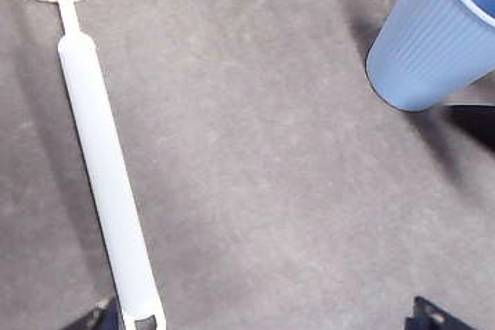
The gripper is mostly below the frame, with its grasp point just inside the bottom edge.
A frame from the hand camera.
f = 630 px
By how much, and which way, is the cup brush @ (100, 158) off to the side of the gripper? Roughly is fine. 8 centimetres to the left
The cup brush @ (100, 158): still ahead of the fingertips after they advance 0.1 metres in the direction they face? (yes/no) yes
